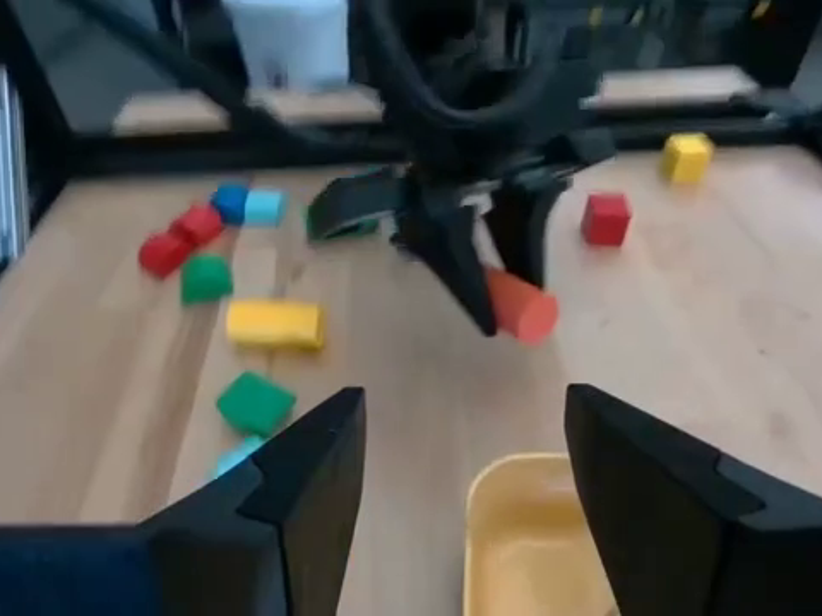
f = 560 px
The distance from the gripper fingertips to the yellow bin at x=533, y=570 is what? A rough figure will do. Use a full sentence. The distance from the fingertips to the yellow bin at x=533, y=570 is 0.19 metres.
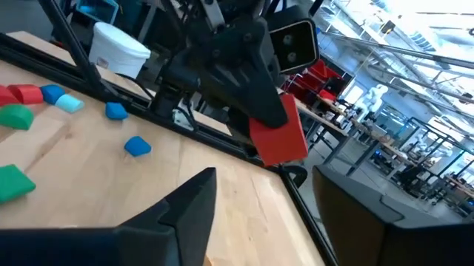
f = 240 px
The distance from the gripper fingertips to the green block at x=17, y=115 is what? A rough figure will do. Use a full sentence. The distance from the fingertips to the green block at x=17, y=115 is 0.38 metres.
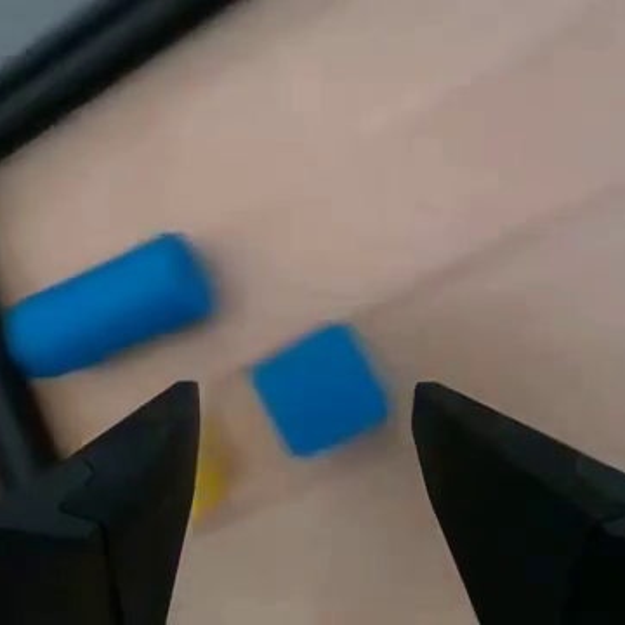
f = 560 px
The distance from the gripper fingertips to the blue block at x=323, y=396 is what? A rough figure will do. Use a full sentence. The distance from the fingertips to the blue block at x=323, y=396 is 0.04 metres.
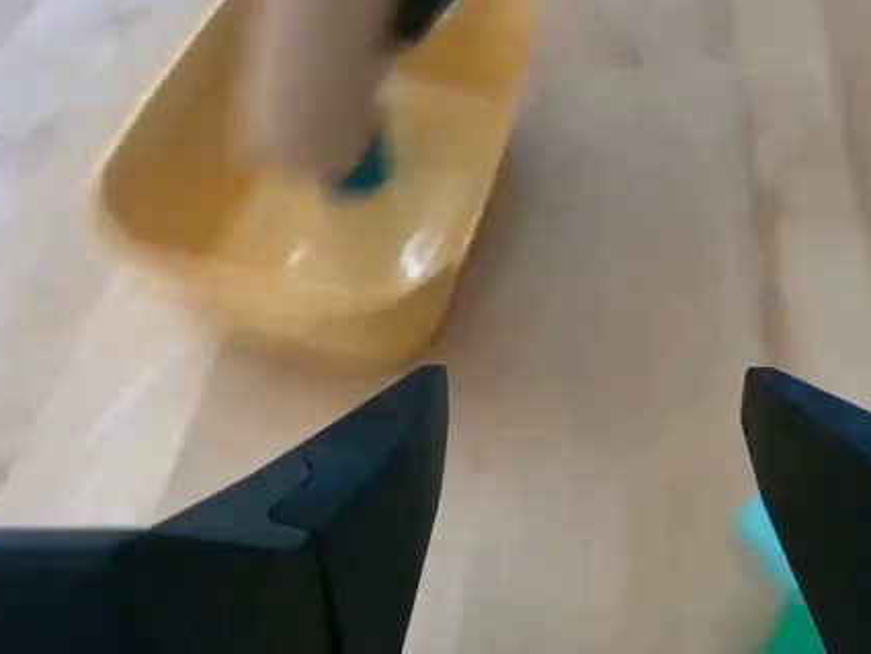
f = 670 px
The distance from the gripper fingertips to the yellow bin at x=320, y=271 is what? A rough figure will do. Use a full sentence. The distance from the fingertips to the yellow bin at x=320, y=271 is 0.16 metres.
